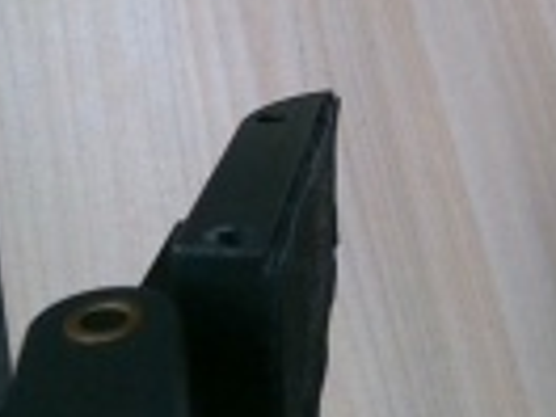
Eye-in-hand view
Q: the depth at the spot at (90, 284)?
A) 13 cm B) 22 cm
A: B)
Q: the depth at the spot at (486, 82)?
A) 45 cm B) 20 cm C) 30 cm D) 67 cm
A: B)
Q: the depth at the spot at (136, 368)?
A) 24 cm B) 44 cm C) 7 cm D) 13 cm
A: C)
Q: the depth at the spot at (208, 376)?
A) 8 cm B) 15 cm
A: A)
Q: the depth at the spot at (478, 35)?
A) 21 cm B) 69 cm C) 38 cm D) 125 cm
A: A)
